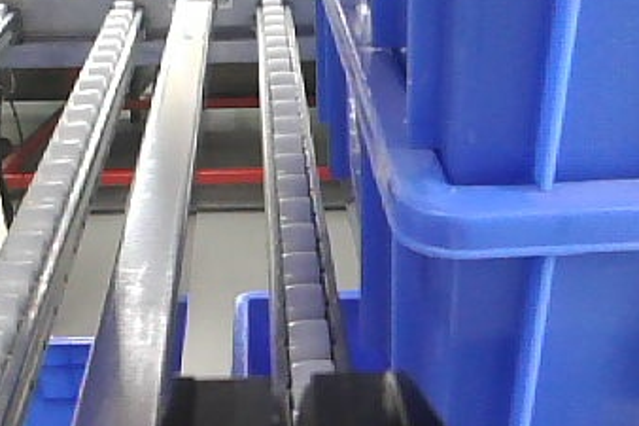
How much lateral travel brings the tool tip in line with the large blue crate near (622, 101)? -> Right 0.095 m
Going 0.096 m along the direction the fingers point: short of the large blue crate near (622, 101) still? Reply YES or NO. -> YES
